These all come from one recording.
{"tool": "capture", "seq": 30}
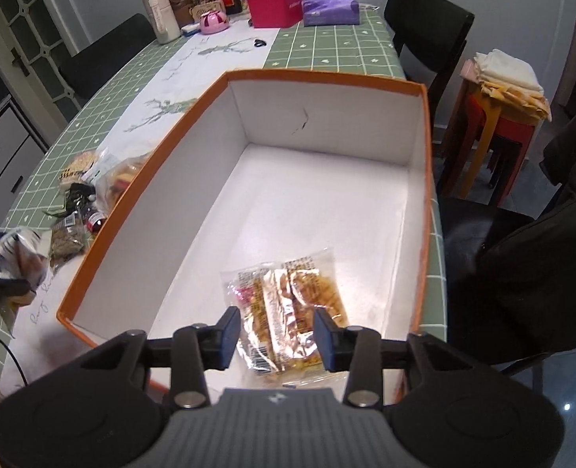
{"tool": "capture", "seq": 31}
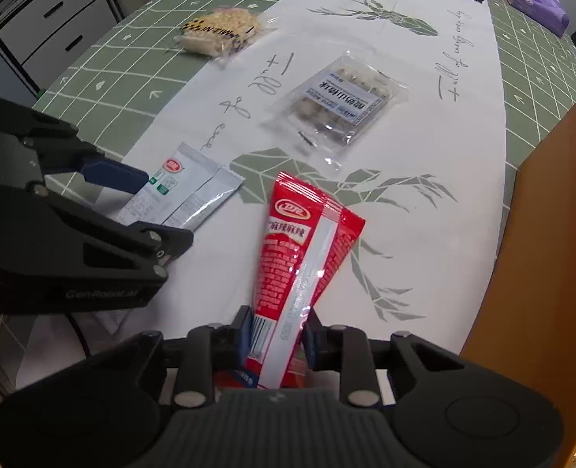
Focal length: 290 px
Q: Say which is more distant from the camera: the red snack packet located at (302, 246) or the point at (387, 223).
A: the point at (387, 223)
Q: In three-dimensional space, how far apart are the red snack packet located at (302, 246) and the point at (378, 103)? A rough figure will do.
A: approx. 13 centimetres
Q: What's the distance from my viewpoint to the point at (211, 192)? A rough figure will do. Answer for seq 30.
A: approx. 31 centimetres
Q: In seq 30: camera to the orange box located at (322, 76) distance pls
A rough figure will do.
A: approx. 26 centimetres
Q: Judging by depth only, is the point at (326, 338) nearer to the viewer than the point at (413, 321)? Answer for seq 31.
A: yes
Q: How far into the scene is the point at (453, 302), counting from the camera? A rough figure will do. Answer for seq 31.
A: approx. 16 centimetres
